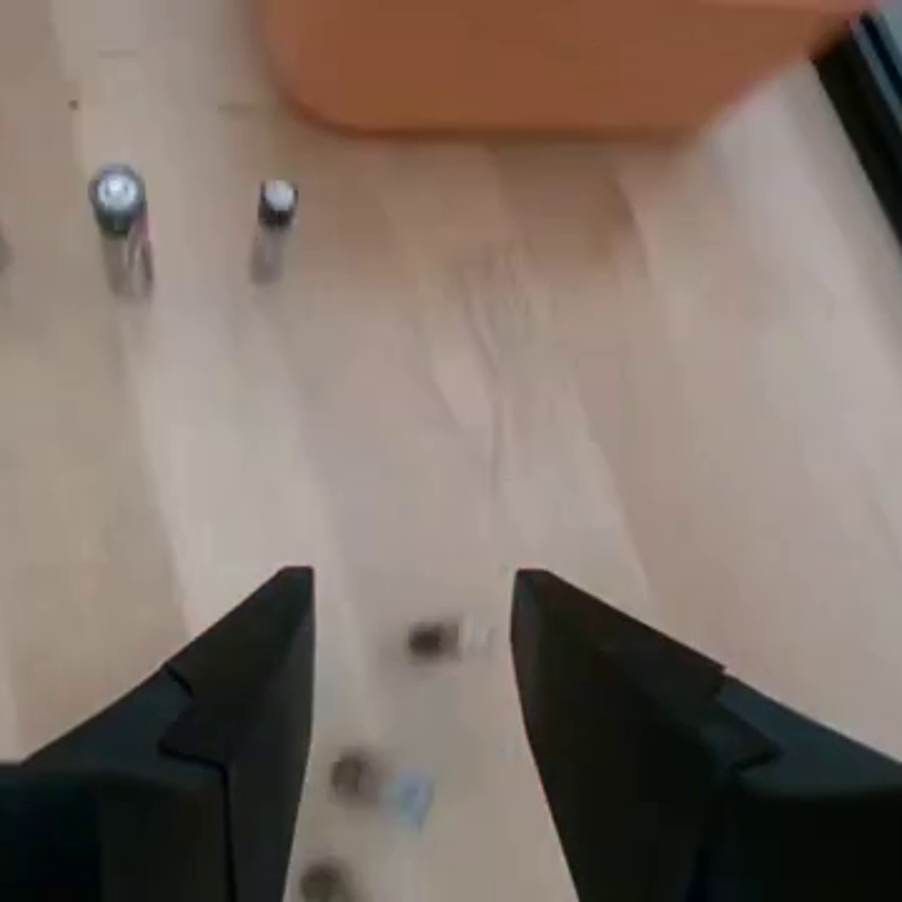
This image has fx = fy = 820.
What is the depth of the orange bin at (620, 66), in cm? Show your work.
True size ≈ 16.3 cm
Opposite edges: (274, 66), (780, 66)
Apparent size = 780 - 274 = 506 px
Depth = focal length · true size / apparent size = 820 · 16.3 / 506 = 26.4 cm
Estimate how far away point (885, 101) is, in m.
0.312
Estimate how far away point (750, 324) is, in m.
0.290
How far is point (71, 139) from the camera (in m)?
0.258
